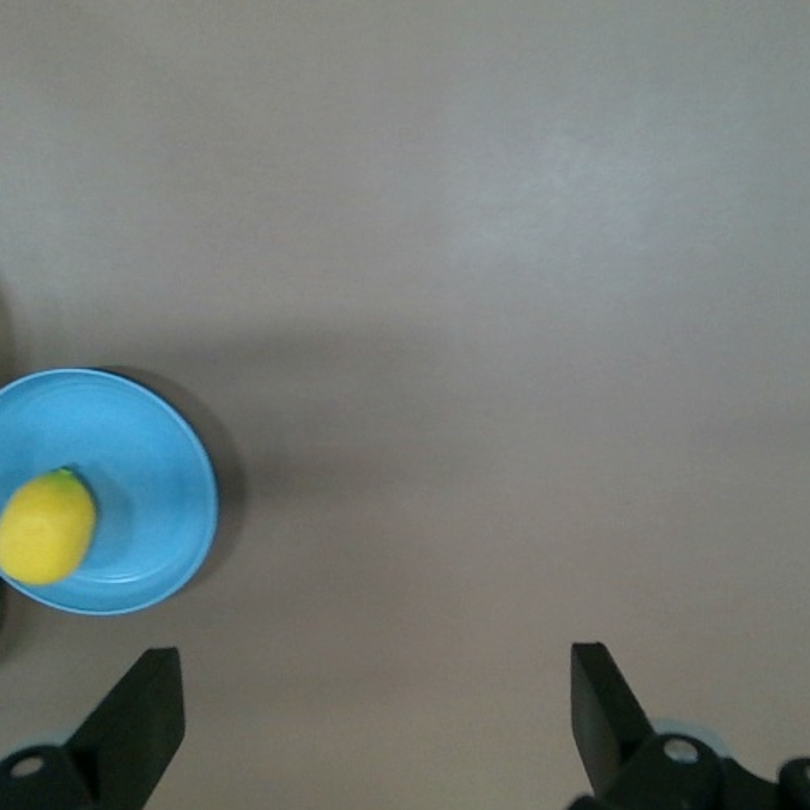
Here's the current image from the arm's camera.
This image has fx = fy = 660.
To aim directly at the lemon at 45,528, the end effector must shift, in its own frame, down.
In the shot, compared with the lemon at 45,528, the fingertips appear lower.
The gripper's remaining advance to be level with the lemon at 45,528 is 288 mm.
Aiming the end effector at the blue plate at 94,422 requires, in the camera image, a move up.
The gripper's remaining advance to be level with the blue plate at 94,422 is 337 mm.
